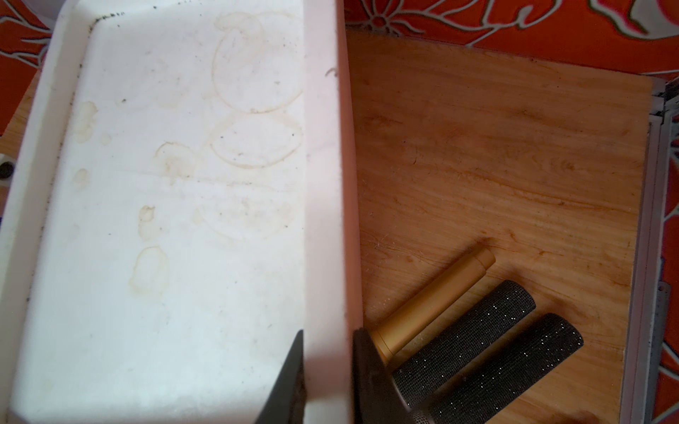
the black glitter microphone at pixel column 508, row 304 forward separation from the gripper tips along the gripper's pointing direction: 0.15m.
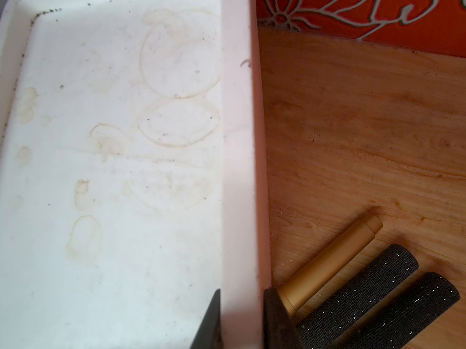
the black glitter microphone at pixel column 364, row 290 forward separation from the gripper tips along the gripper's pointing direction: 0.14m.
